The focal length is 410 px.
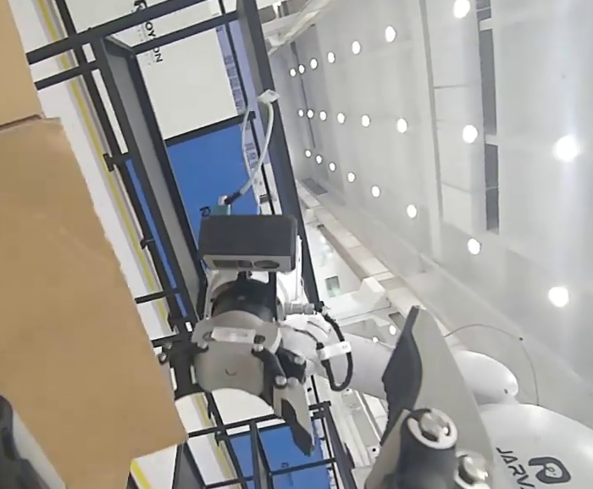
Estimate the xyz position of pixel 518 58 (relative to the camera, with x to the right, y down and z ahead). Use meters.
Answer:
(2.000, -1.682, 4.255)

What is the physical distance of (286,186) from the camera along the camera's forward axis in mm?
1071

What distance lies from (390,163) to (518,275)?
2.17 meters

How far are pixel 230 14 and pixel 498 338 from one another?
5031mm

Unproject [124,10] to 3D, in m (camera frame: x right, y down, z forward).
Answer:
(-1.134, -1.577, 2.691)

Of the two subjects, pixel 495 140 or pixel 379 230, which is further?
pixel 379 230

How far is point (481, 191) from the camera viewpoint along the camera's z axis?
5029 millimetres

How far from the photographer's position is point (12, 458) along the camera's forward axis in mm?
58

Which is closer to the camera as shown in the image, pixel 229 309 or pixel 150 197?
pixel 229 309

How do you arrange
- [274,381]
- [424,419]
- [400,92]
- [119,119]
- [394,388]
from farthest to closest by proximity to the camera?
[400,92] > [119,119] > [274,381] > [394,388] > [424,419]

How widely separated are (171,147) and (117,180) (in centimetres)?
61.2

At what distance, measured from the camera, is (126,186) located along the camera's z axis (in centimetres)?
313.6

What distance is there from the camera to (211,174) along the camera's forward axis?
311.8 centimetres

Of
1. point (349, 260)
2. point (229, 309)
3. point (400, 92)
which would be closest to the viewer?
point (229, 309)

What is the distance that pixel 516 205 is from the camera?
4.71m

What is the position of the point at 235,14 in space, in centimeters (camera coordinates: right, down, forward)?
(-16.5, -62.5, 115.7)

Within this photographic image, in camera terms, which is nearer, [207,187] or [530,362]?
[207,187]

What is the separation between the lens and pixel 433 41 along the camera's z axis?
4939 mm

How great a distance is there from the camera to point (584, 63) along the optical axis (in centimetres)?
381.4

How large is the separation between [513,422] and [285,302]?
1.006 ft

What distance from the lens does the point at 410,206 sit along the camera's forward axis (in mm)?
5970

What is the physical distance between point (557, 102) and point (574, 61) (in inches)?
13.67

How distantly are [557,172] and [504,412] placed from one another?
440.0 cm
